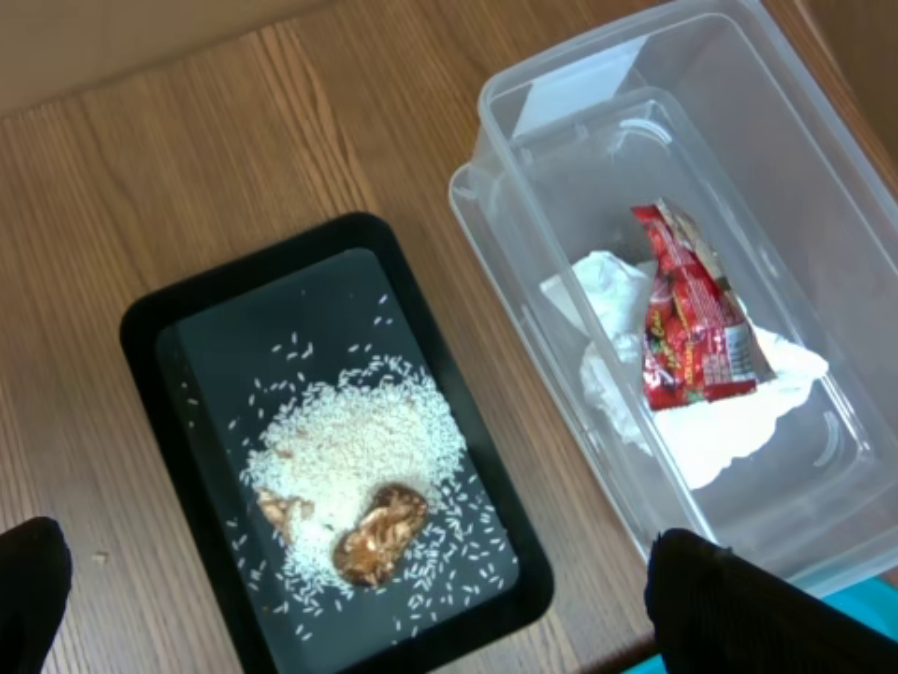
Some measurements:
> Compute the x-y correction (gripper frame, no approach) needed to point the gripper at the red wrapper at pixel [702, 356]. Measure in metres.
right: 0.203m, down: 0.095m
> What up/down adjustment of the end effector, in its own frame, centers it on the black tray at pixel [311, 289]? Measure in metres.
down: 0.082m
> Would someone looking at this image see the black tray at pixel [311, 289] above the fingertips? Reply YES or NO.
YES
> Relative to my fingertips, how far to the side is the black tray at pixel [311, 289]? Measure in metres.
left: 0.035m
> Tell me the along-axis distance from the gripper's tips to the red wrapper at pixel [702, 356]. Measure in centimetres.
~24.8cm
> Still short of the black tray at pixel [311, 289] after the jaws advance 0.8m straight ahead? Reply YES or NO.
NO
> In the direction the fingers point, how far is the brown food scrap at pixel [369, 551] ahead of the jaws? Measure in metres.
~0.212m
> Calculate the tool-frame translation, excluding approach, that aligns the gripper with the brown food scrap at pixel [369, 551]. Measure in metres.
right: 0.005m, down: 0.214m
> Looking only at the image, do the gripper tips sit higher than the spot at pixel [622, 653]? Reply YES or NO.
YES
